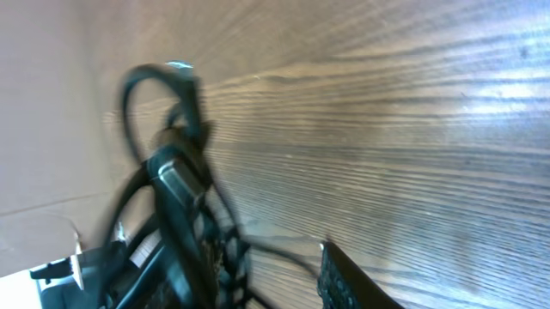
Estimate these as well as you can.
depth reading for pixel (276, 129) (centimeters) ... 28.0
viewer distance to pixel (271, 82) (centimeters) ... 27.3
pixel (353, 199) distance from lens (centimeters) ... 22.8
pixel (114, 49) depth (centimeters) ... 60.3
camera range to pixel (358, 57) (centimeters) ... 20.4
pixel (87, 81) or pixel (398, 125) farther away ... pixel (87, 81)
